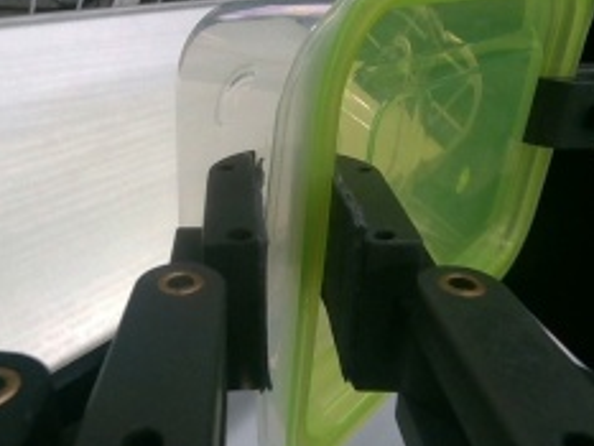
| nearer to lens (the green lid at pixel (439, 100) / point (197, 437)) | Point (197, 437). |
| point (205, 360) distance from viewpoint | 60 millimetres. |
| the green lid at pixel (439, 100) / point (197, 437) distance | 145 millimetres. |
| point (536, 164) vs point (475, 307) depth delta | 146 millimetres. |
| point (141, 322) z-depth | 66 millimetres. |
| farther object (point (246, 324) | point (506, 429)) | Point (246, 324). |
